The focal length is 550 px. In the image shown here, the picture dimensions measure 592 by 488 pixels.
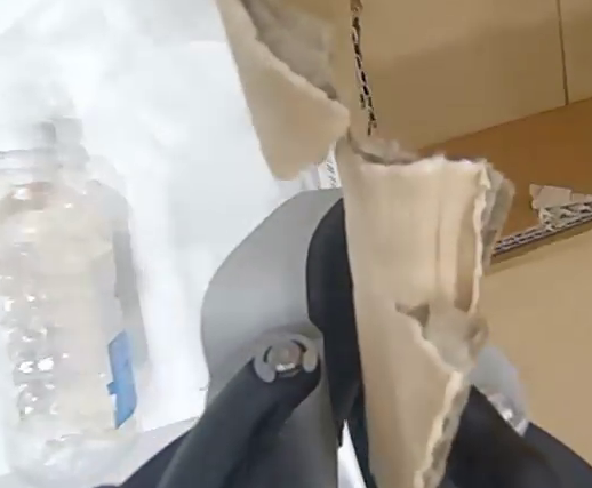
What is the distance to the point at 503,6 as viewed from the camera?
305mm

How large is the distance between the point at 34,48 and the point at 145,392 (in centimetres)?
20.4

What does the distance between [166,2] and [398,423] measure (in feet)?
0.90

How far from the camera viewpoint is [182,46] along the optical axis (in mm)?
299

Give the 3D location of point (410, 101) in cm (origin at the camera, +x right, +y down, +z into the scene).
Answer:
(6.6, -8.3, 31.2)

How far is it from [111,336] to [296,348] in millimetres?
219

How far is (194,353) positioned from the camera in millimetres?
349

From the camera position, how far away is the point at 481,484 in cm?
7.8

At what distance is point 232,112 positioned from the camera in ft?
1.03

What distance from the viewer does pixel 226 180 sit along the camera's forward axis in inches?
12.71

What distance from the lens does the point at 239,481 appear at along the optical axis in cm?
8.1

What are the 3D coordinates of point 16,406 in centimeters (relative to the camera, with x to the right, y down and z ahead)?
(-14.2, 8.3, 29.5)

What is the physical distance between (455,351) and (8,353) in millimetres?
280

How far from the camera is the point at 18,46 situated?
28.8cm

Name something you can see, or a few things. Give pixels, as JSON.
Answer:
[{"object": "clear water bottle", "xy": [53, 318]}]
